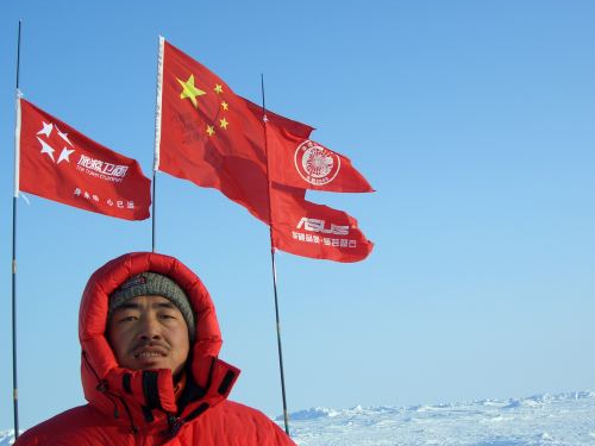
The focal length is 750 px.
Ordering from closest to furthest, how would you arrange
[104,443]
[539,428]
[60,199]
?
[104,443]
[60,199]
[539,428]

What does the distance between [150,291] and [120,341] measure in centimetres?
19

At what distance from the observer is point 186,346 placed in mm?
2457

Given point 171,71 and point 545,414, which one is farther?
point 545,414

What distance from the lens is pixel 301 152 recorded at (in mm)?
8739

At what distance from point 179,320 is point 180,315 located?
2cm

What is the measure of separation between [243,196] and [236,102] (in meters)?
1.09

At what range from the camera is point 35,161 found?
8.08 m

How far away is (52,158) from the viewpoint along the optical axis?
8127mm

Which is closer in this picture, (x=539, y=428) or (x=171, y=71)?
(x=171, y=71)

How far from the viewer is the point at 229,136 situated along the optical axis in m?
8.51

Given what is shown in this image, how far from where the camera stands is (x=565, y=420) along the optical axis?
611 inches

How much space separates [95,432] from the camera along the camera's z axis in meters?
2.13

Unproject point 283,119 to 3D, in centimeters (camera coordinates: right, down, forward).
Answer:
(-16, -120, 871)

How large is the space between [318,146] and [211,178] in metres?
1.35

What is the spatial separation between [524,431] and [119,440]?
13.4 meters

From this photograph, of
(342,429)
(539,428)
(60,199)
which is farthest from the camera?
(342,429)

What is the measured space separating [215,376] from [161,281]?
42 centimetres

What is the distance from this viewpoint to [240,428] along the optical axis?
2321mm

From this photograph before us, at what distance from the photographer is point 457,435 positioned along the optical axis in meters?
14.4

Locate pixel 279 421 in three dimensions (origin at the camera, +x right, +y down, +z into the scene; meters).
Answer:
(-0.59, 6.34, 23.91)

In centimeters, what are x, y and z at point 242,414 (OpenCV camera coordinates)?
(-18, 61, 241)

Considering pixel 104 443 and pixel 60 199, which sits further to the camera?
pixel 60 199
